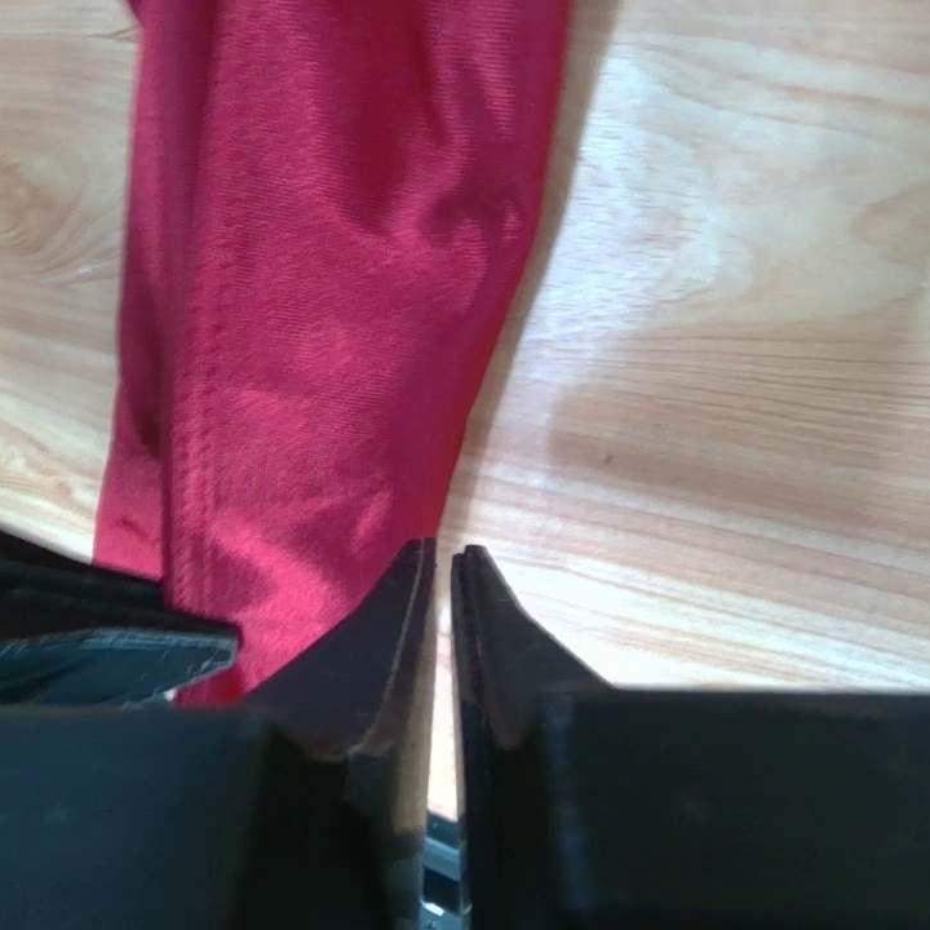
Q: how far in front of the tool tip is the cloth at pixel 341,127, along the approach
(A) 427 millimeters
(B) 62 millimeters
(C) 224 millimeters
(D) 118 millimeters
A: B
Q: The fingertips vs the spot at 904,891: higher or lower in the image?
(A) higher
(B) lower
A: A
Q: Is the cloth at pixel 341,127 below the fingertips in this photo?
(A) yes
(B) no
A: B
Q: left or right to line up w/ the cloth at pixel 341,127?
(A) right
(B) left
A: B
